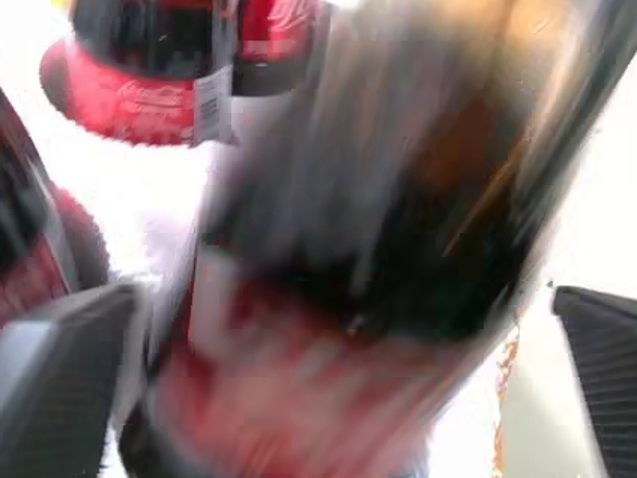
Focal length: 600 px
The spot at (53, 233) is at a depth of 117 mm.
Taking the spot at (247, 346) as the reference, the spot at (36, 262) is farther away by 31 mm.
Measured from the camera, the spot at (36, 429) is 63 mm away.
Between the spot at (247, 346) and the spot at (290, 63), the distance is 178 mm.
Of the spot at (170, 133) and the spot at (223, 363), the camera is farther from the spot at (170, 133).
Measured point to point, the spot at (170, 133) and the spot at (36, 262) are 70 mm apart.
